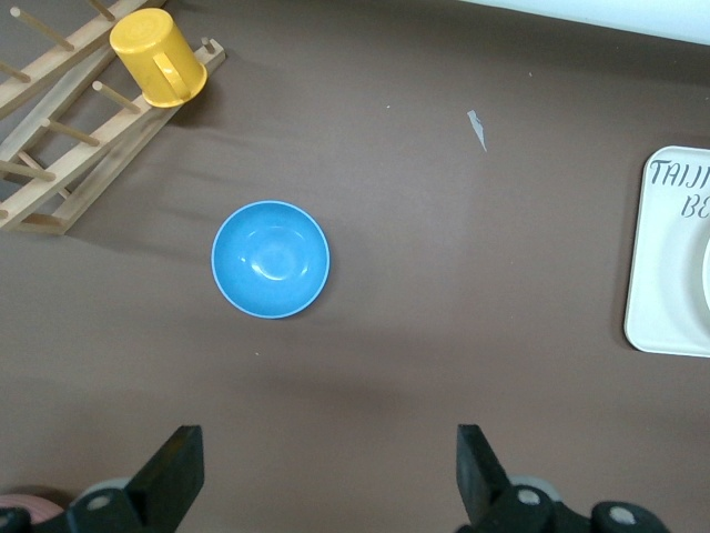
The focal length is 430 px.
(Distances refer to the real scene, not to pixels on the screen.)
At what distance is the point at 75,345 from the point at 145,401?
0.11 m

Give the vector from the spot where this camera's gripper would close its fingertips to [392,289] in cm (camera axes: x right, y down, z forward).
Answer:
(5.3, -4.0, 38.3)

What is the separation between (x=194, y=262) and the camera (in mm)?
540

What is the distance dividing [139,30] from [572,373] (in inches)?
24.98

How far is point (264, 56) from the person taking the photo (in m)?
0.53

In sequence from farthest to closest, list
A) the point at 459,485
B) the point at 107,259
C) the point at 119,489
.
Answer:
the point at 107,259
the point at 459,485
the point at 119,489

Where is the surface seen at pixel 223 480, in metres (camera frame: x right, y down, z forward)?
(-0.176, 0.271, 0.556)

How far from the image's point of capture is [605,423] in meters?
0.56

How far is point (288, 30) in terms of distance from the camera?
1.731 feet

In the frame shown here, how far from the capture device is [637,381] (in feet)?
1.84

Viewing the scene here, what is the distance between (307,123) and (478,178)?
8.86 inches

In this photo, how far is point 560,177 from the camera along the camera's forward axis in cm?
54.5

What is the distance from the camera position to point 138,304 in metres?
0.54

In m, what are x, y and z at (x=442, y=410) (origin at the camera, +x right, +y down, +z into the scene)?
(0.108, 0.180, 0.557)

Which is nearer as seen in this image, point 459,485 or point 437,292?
point 459,485

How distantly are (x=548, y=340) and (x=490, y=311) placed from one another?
8.6cm

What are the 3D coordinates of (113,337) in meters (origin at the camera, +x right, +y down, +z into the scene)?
(-0.311, 0.083, 0.543)

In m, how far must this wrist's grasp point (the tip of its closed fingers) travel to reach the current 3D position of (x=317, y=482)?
0.45

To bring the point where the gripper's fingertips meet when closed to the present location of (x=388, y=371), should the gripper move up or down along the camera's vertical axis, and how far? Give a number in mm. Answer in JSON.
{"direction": "down", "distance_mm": 66}

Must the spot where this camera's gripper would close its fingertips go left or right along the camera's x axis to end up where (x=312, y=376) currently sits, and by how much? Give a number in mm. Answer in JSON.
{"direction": "left", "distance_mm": 49}

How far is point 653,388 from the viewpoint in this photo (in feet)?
1.84

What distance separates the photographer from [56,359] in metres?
0.54

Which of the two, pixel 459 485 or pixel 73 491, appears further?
pixel 73 491

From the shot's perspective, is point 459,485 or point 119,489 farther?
point 459,485

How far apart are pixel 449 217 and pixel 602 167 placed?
0.680ft

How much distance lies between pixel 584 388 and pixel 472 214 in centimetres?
27.2

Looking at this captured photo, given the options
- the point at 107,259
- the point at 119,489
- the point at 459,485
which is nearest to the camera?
the point at 119,489
